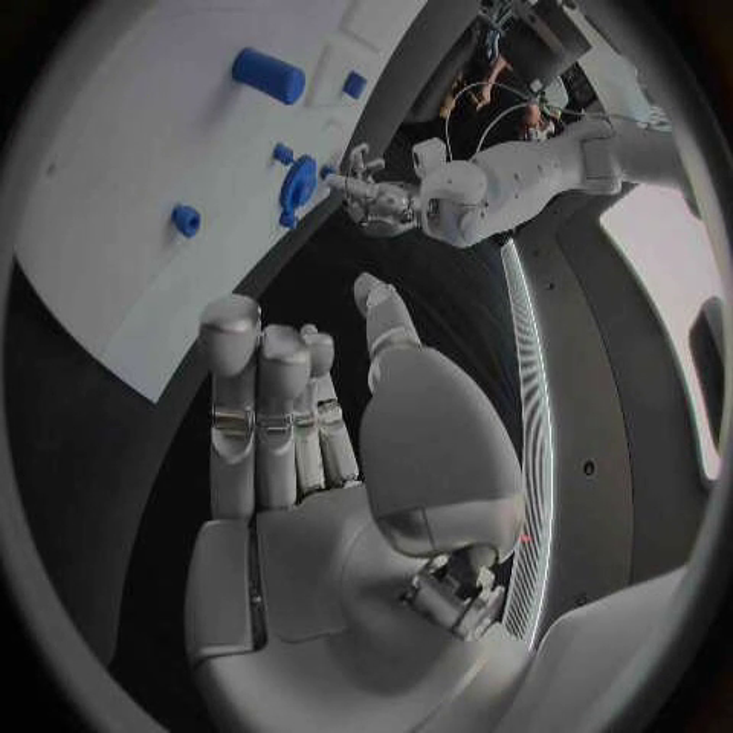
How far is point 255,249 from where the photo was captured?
0.218 meters

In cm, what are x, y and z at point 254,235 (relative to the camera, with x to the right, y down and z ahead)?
(-11.9, -11.7, 19.7)

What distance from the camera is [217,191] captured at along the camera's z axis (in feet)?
0.350

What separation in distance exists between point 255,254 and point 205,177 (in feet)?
0.459

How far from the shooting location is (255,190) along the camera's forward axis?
0.490 ft

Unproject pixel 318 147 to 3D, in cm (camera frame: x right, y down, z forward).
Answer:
(-5.2, -21.6, 19.8)

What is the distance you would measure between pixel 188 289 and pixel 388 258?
113.6 centimetres

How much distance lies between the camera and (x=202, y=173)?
0.275ft

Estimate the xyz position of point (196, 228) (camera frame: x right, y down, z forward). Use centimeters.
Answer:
(-9.1, -6.1, 8.3)

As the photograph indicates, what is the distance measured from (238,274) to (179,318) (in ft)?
0.303

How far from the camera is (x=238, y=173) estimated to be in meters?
0.116

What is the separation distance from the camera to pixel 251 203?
156 millimetres

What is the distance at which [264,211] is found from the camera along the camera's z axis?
18.6 centimetres

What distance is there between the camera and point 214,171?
0.093m

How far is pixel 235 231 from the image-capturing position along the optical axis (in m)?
0.159
